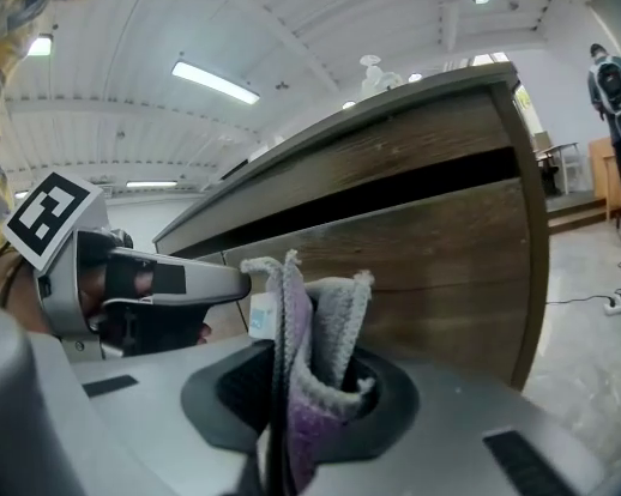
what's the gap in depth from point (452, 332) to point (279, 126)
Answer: 2.82 m.
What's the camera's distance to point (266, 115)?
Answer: 2.77 m.
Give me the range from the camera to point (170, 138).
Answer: 2.38 m.
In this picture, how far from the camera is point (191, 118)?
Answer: 2.09 m.
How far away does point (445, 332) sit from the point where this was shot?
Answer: 0.13 m.
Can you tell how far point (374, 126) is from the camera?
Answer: 0.12 m.
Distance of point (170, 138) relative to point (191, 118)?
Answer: 0.70 m.
